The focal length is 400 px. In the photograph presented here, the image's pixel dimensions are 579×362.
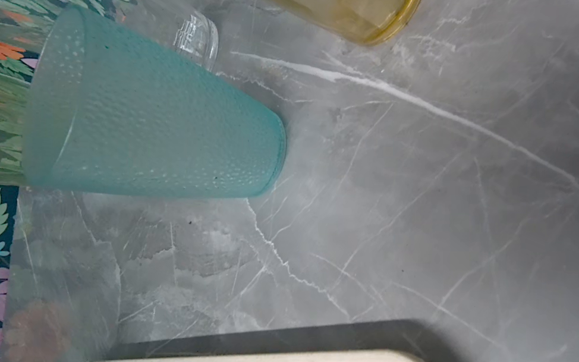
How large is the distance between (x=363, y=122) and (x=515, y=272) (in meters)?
0.11

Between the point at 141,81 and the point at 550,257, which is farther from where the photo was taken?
the point at 141,81

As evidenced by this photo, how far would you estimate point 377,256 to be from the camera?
0.20 m

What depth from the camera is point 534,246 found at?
0.14m

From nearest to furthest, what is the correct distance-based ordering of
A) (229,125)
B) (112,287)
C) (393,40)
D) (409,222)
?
(409,222) < (393,40) < (229,125) < (112,287)

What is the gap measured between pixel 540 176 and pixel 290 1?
130mm

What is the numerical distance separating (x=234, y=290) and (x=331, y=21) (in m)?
0.17

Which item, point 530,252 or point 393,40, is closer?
point 530,252

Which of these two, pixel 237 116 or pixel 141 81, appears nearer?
pixel 141 81

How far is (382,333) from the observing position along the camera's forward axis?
18.6 centimetres

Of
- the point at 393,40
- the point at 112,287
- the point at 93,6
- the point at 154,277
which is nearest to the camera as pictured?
the point at 393,40

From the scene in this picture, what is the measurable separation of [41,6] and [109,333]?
0.874ft

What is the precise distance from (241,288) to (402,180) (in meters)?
0.14

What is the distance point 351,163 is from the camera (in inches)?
8.64

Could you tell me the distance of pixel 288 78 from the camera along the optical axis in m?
0.28

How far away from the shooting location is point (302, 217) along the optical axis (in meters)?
0.24

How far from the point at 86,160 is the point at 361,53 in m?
0.14

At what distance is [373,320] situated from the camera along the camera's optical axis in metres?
0.19

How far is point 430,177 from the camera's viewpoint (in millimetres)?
180

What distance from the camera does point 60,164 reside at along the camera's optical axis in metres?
0.19

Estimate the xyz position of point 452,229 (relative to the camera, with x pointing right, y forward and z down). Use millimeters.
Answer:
(74, 167, 20)

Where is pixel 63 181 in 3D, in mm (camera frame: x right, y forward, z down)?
(-94, 201, 1)

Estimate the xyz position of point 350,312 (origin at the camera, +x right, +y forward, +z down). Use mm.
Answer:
(33, 203, 64)
